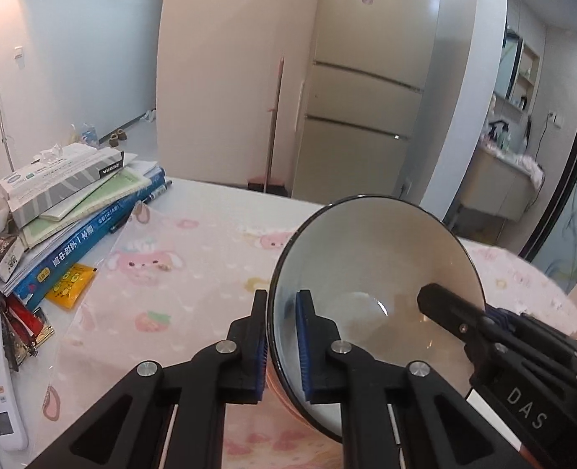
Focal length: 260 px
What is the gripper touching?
A round, whitish bowl-like object

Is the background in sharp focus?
No, the background looks soft and slightly blurry.

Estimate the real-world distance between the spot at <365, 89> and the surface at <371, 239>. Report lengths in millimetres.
1041 mm

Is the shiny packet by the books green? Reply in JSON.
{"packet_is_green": false, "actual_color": "yellow"}

